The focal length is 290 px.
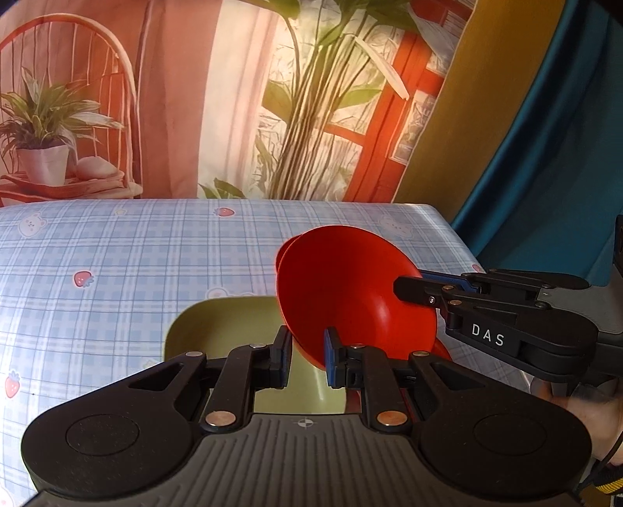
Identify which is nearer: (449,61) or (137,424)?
(137,424)

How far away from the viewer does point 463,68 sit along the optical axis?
37.1 centimetres

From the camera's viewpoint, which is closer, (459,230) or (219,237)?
(219,237)

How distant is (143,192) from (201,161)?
5.10 inches

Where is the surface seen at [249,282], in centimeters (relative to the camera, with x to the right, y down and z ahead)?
(-6.2, 2.3, 31.9)

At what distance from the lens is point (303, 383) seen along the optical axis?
9.60 inches

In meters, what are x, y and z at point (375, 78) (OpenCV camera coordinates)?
(0.106, -0.279, 0.375)

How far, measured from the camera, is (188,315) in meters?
0.230

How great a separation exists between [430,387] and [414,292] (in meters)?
0.147

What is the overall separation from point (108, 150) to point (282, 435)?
50.5cm

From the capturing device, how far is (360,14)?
0.294m

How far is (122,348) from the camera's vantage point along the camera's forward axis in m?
0.224

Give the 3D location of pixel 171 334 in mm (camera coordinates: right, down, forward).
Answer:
(-107, 58, 211)

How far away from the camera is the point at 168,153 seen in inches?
16.56

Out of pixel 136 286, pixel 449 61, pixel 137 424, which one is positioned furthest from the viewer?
pixel 449 61

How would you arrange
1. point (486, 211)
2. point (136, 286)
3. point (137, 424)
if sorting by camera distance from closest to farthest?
1. point (137, 424)
2. point (136, 286)
3. point (486, 211)

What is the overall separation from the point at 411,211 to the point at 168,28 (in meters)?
0.513

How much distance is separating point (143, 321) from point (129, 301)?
1.17 inches

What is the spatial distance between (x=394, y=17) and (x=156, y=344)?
50.9 cm

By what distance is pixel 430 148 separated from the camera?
49.5 centimetres

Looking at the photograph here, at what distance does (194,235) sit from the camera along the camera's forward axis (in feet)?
1.140

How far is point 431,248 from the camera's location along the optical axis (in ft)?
1.484
